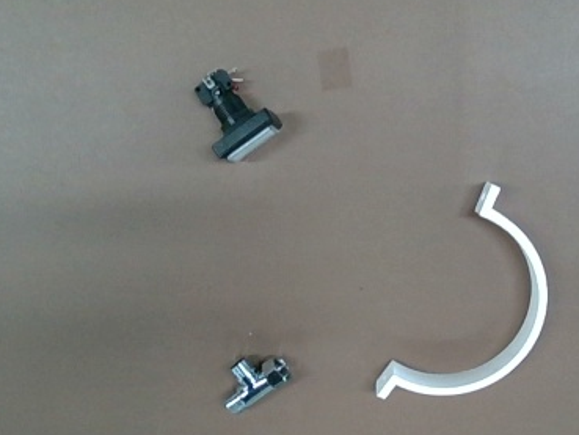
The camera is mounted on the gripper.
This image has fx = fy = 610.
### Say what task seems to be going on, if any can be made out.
No clear task; parts lying on a surface

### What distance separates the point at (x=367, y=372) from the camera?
Around 504mm.

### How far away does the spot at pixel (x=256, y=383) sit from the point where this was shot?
About 501mm from the camera.

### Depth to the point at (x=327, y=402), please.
Estimated at 512mm.

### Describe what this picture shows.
A black part with a pale rectangular face, a shiny metal T-shaped piece and a white curved bracket lie spread out on a plain brown surface.

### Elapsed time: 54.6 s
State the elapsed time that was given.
54.6 s

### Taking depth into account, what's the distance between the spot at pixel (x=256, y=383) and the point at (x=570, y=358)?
Straight line: 263mm.

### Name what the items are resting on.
A plain brown surface

